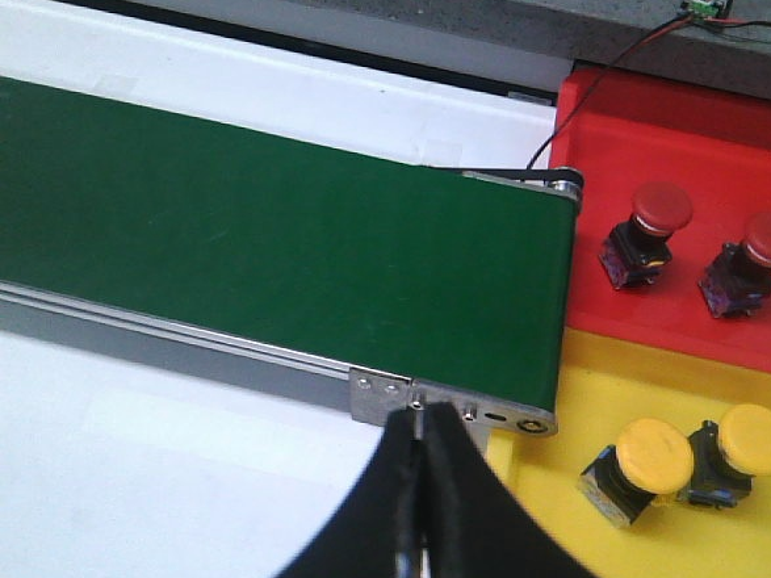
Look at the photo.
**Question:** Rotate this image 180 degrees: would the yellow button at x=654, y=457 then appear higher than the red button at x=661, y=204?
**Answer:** yes

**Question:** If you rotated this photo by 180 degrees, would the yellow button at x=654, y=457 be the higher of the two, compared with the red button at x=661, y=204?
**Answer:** yes

